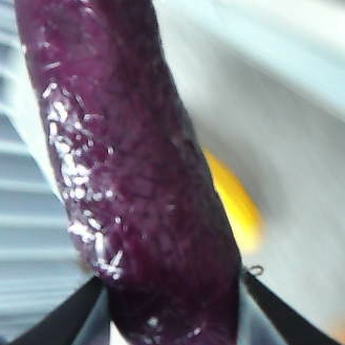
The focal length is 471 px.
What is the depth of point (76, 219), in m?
0.11
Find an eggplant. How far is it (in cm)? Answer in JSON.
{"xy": [128, 173], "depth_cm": 10.6}
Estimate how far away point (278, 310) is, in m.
0.11
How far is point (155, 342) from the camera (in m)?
0.12
